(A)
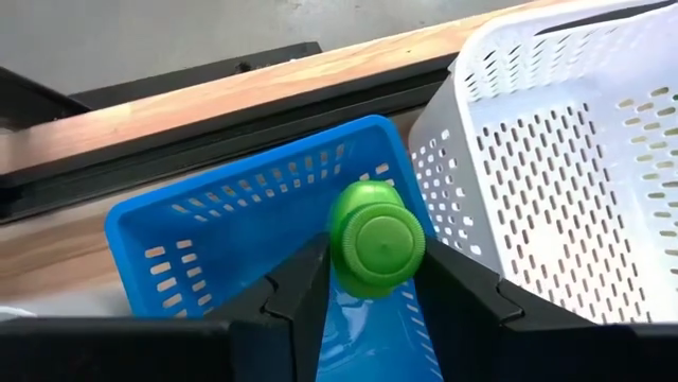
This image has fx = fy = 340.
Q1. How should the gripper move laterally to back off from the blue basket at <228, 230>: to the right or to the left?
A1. Right

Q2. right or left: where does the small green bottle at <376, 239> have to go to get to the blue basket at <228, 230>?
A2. Left

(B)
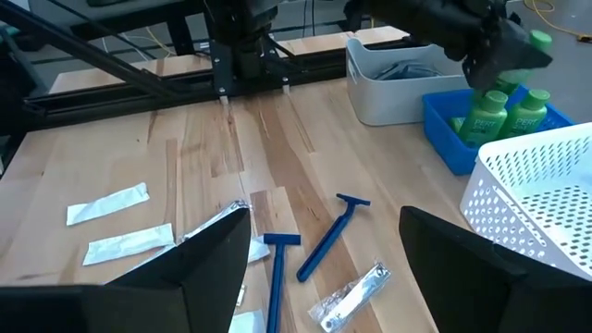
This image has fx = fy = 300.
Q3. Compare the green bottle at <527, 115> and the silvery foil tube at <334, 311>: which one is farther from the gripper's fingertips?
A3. The green bottle

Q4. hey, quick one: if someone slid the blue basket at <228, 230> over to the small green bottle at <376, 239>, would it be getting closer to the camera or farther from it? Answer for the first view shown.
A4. Closer

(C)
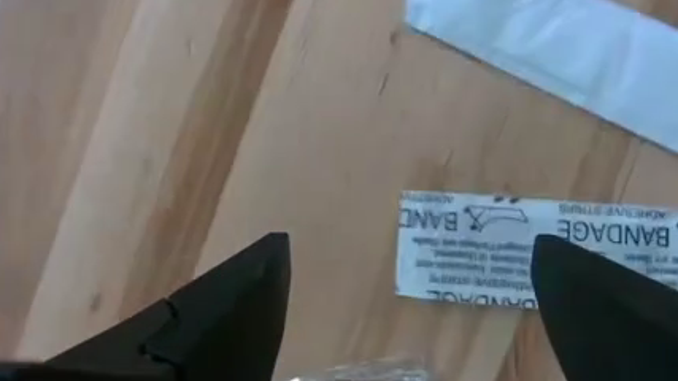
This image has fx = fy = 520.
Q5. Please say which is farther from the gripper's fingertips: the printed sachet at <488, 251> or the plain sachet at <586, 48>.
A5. The plain sachet

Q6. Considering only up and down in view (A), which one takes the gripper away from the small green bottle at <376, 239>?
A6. Down

